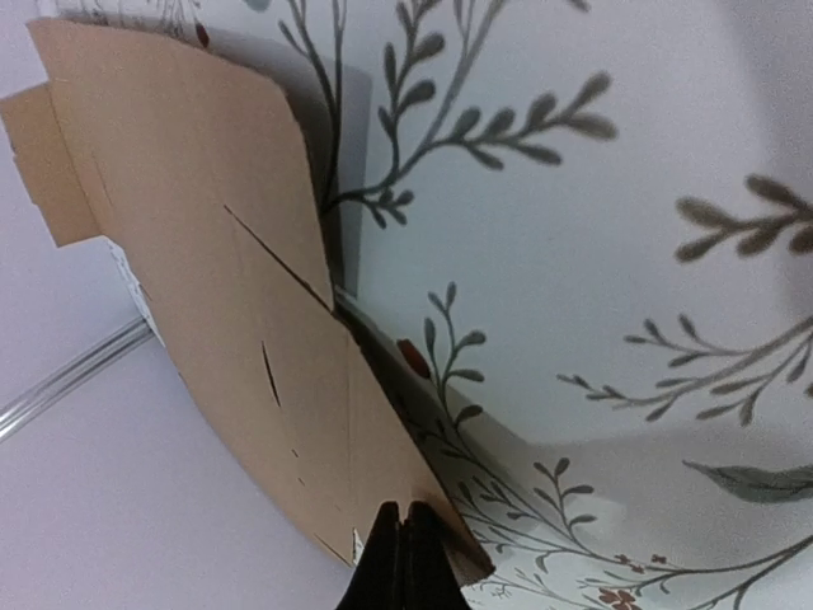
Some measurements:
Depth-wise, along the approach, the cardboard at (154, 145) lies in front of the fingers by 0.097 metres.
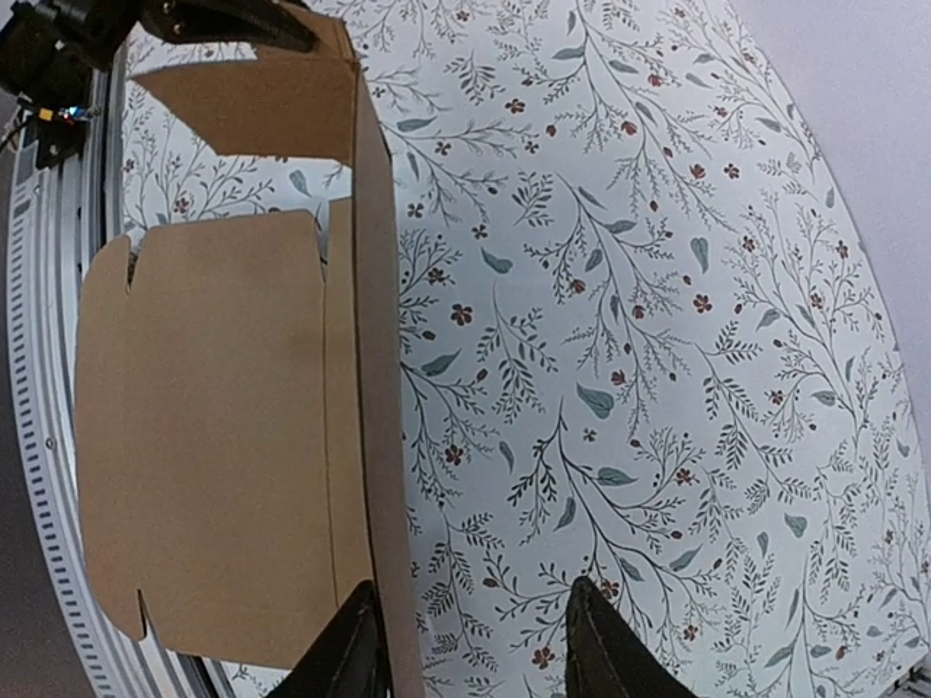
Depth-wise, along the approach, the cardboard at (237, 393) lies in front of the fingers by 0.241 metres.
